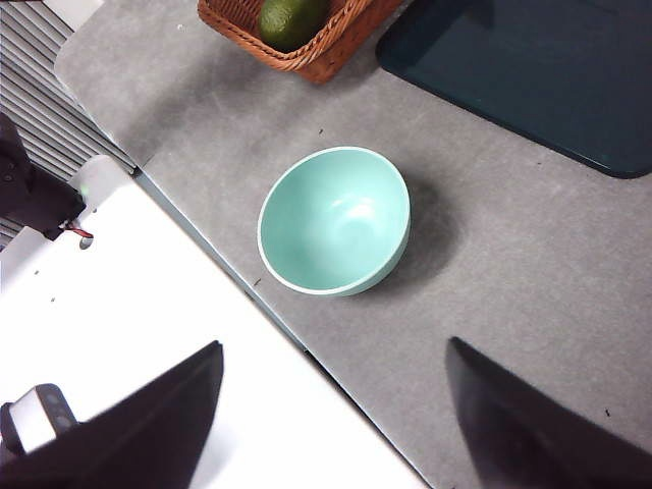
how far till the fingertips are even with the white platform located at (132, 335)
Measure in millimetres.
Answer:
Estimated 267 mm.
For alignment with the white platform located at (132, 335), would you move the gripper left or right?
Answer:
For the white platform located at (132, 335), it's left.
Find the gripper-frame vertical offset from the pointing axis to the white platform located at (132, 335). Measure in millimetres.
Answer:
It's 165 mm down in the gripper's frame.
